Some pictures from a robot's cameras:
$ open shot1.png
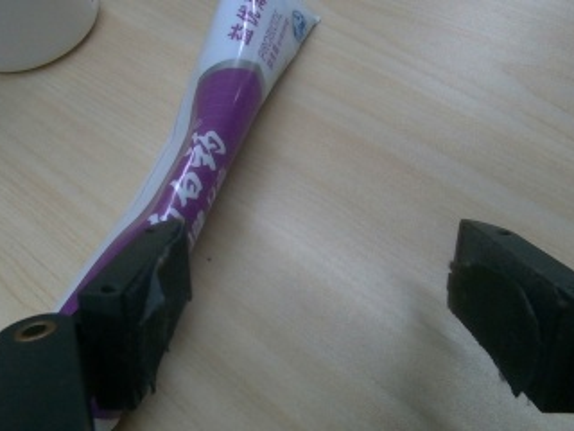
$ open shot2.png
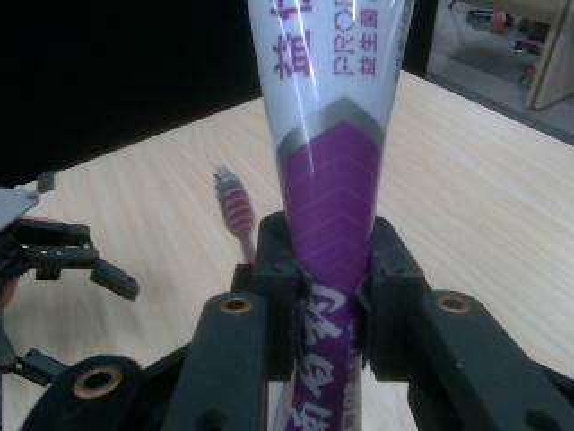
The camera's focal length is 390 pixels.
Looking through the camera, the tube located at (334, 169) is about 2.9 inches away.
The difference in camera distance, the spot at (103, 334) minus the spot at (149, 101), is -12.8 inches.
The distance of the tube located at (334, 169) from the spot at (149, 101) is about 25.8 inches.
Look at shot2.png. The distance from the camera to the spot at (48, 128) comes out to 23.5 inches.
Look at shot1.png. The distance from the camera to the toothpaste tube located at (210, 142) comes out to 4.6 inches.
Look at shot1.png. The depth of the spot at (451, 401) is 4.4 inches.
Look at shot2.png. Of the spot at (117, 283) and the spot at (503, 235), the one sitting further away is the spot at (503, 235).
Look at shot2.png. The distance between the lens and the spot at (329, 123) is 2.8 inches.
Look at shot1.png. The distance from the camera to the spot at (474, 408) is 4.3 inches.
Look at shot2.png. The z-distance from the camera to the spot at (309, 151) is 2.9 inches.
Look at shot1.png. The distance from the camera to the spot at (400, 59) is 6.6 inches.
